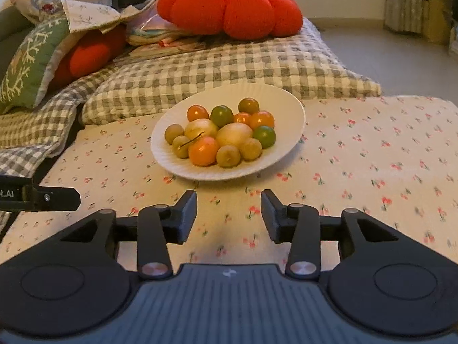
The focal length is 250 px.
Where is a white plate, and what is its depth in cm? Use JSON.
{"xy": [287, 111], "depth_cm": 34.0}
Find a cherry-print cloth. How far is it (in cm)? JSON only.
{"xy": [409, 161], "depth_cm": 27.0}
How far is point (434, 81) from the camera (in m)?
1.08
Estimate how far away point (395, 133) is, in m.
0.32
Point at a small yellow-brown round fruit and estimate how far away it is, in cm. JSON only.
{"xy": [173, 130], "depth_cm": 33.6}
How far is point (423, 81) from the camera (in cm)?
110.3
